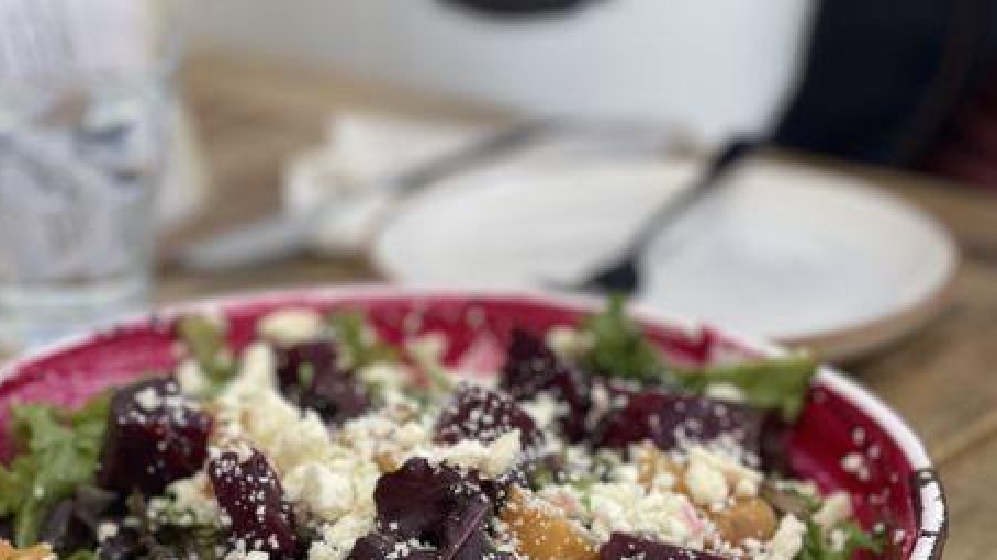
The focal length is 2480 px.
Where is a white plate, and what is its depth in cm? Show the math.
Position in the image: (703, 255)
Edge pixels: (391, 220), (954, 269)
Size in pixels = √((954 - 391)² + (269 - 220)²) = 565 px
Real size ≈ 20.7 cm
Depth = focal length · real size / size in pixels = 2480 · 20.7 / 565 = 90.9 cm
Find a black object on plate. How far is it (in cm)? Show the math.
Position in the image: (659, 220)
Edge pixels: (598, 288), (745, 141)
Size in pixels = √((745 - 598)² + (288 - 141)²) = 208 px
Real size ≈ 7.4 cm
Depth = focal length · real size / size in pixels = 2480 · 7.4 / 208 = 88.2 cm
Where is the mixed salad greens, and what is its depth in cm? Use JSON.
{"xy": [416, 525], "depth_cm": 58.6}
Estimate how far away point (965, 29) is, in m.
1.256
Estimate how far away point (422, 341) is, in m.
0.761
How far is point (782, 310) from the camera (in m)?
0.857
